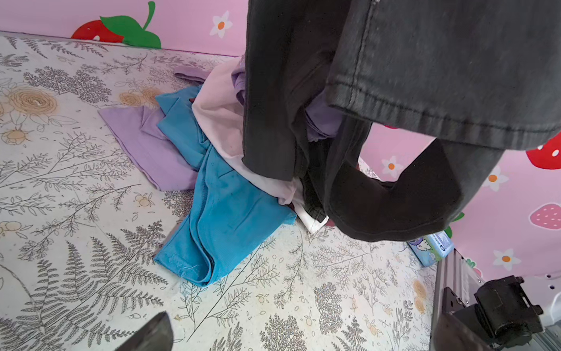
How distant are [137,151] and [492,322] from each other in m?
0.600

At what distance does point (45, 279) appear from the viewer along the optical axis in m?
0.246

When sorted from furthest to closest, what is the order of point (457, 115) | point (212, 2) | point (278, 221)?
point (212, 2) → point (278, 221) → point (457, 115)

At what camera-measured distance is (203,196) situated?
13.74 inches

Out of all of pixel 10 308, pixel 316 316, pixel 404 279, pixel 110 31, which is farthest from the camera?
pixel 404 279

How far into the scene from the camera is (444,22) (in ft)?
0.369

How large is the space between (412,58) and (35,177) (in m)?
0.353

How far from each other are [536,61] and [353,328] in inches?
14.77

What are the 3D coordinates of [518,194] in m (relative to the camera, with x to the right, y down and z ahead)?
(0.597, 0.044, 0.609)

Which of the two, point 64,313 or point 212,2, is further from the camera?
point 212,2

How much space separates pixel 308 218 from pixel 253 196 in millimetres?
99

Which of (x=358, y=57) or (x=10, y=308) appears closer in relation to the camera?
(x=358, y=57)

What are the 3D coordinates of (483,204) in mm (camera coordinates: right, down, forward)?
(544, 74, 660)

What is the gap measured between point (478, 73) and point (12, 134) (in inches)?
16.23

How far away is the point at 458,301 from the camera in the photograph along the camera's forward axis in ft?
1.795

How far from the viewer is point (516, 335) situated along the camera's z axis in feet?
1.275

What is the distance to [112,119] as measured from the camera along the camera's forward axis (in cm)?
37.8

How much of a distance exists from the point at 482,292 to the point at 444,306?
0.316 ft

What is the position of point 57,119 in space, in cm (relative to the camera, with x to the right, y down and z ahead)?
(-26.0, -6.2, 34.2)

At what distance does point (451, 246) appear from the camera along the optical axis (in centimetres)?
58.1

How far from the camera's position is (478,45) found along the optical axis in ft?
0.355

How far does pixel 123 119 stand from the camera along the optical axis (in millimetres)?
387

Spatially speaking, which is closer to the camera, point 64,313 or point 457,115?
point 457,115
